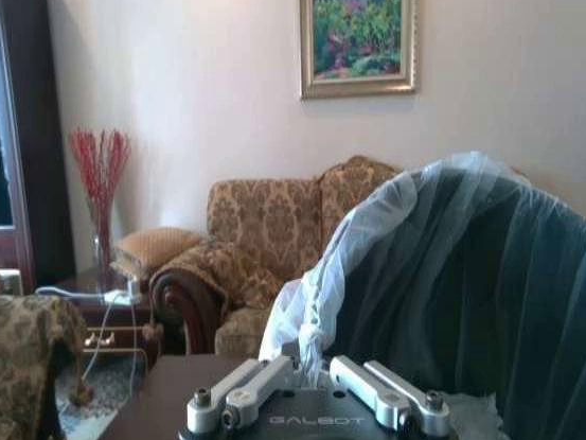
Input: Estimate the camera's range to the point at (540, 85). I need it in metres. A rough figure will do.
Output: 2.4m.
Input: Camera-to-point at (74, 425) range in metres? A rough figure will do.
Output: 1.8m.
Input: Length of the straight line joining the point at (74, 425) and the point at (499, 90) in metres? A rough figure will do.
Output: 3.1m.
